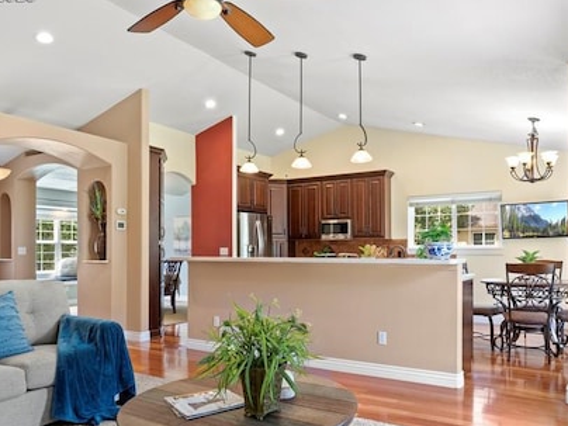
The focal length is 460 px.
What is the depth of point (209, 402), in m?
2.016
